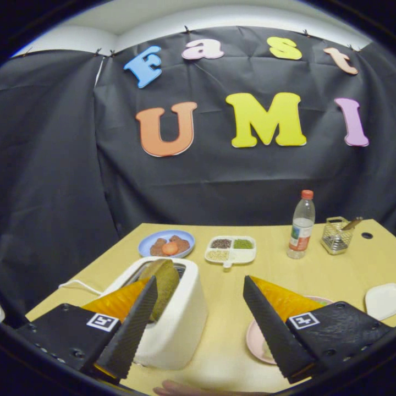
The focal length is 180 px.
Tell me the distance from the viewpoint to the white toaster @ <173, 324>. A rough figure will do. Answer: Approximately 5 inches.
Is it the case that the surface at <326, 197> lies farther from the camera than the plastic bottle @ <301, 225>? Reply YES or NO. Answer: YES.
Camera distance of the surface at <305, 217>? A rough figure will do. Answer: Approximately 16 inches.
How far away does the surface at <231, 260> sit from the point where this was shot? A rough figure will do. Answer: Approximately 18 inches.
